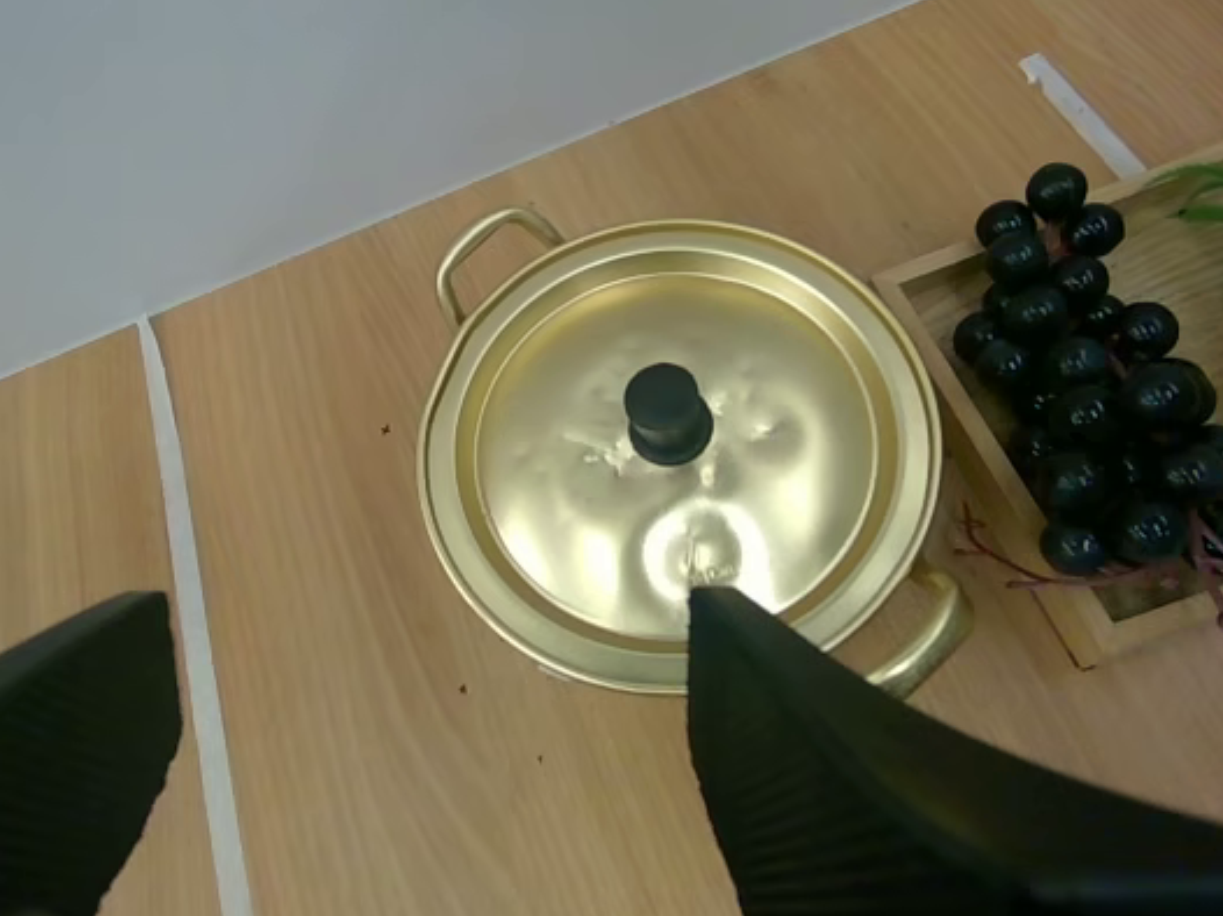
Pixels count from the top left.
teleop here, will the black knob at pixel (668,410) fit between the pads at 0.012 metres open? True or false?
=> False
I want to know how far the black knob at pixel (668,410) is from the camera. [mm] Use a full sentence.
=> From the viewpoint of this photo, the black knob at pixel (668,410) is 274 millimetres away.
